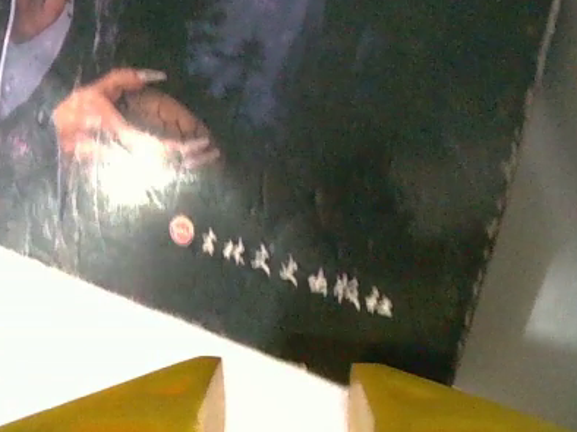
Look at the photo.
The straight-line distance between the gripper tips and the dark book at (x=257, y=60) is 0.054 meters.
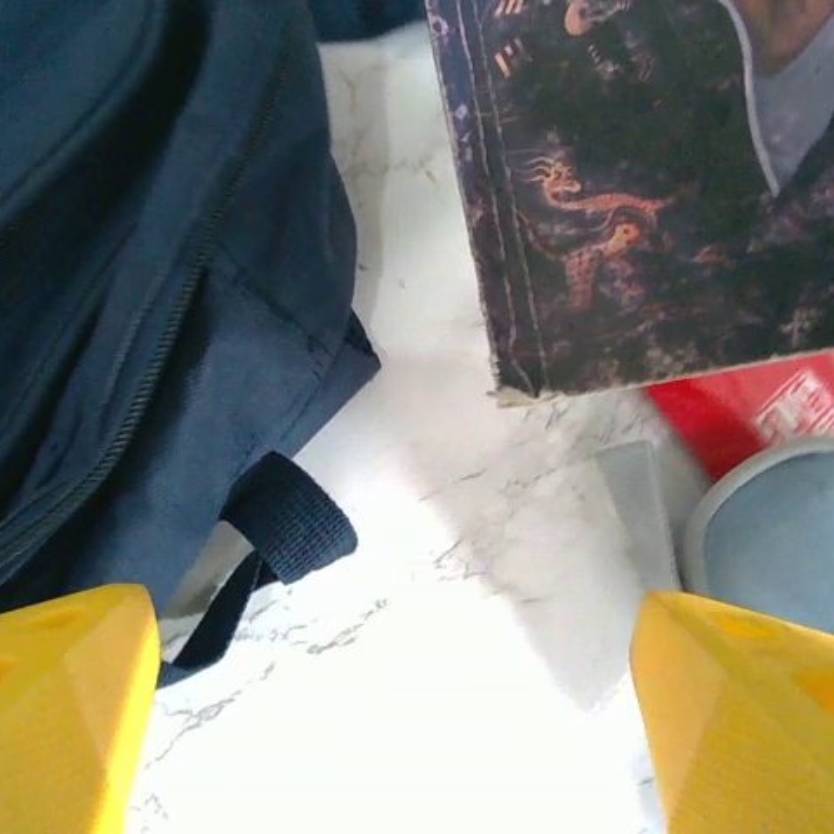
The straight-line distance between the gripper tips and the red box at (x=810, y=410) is 0.216 meters.
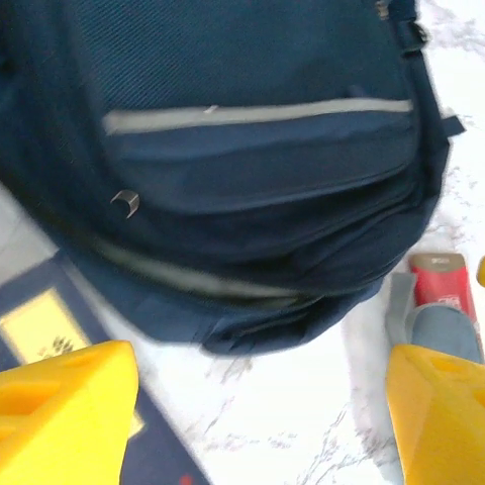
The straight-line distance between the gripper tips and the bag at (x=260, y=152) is 0.165 meters.
